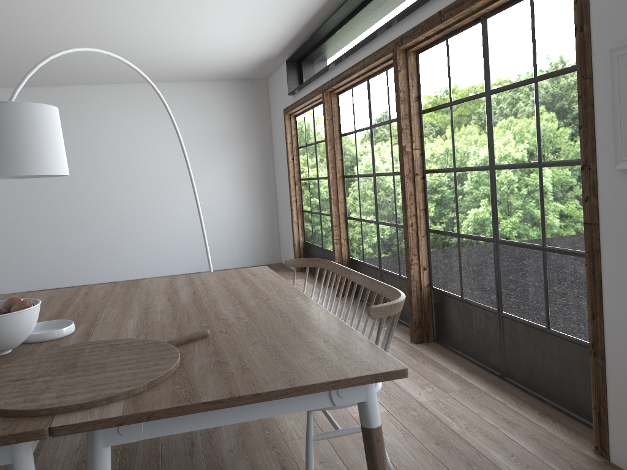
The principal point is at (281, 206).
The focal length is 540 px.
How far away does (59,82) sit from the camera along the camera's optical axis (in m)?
7.38

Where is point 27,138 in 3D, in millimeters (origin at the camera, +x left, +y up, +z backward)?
(995, 265, -2110)

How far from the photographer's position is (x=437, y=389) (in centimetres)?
317

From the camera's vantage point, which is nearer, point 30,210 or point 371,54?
point 371,54

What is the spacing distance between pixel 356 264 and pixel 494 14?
306 cm

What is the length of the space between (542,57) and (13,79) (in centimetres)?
647

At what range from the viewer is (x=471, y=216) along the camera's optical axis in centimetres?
343

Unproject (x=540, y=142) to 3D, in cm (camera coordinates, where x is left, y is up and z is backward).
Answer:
(-131, 32, -275)

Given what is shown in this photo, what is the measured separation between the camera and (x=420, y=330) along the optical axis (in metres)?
4.03

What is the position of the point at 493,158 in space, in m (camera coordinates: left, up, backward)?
(-1.22, 0.27, -3.14)

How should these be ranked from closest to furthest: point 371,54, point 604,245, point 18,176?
1. point 604,245
2. point 18,176
3. point 371,54

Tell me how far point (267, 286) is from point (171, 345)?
3.35ft

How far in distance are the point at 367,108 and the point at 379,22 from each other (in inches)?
30.7

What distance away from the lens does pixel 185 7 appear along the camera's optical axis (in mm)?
4694

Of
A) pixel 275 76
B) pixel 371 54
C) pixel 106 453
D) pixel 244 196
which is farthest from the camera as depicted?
pixel 244 196

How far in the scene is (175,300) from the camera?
263cm

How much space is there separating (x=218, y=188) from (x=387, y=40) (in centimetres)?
455

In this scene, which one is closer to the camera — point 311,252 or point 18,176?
point 18,176

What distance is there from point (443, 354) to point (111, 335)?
2494mm

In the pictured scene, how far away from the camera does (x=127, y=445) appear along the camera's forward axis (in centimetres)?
277

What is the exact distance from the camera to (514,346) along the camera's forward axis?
122 inches

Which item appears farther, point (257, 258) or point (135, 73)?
point (257, 258)

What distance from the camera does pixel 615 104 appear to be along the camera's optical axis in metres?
2.09
